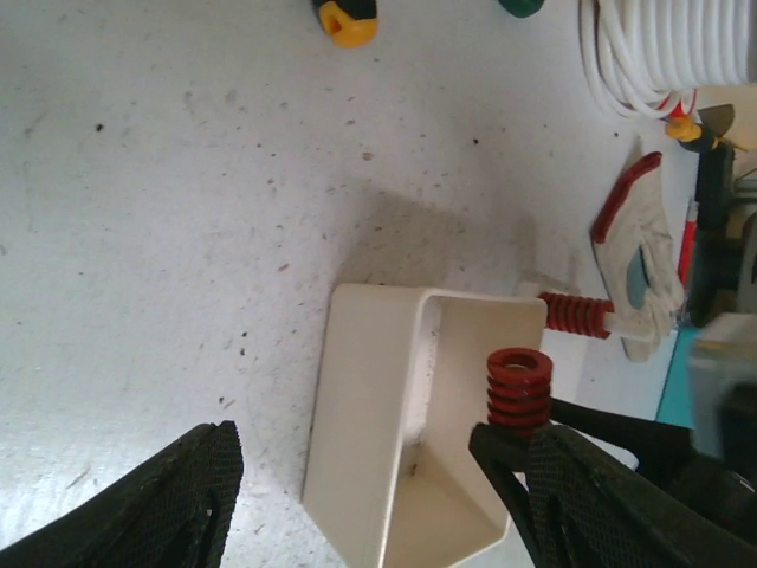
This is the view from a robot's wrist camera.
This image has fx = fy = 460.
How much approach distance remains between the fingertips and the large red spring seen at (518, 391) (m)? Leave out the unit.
0.089

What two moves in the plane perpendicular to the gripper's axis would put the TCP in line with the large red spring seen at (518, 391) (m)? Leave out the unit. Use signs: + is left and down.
-0.055, 0.053

